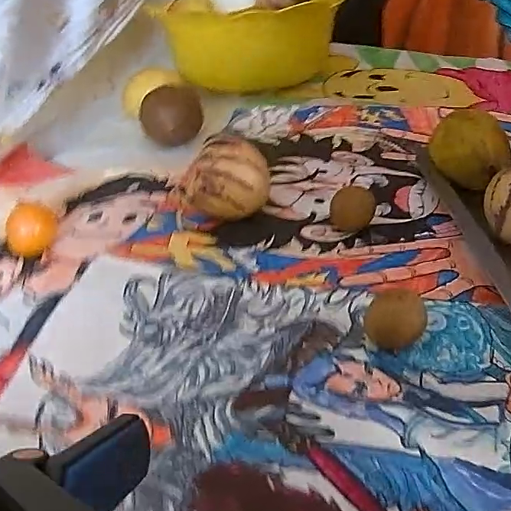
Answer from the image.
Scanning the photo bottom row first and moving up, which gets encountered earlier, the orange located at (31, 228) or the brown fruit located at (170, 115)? The orange.
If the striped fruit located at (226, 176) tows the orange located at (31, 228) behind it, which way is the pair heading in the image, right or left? Right.
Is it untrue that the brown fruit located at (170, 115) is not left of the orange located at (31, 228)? No.
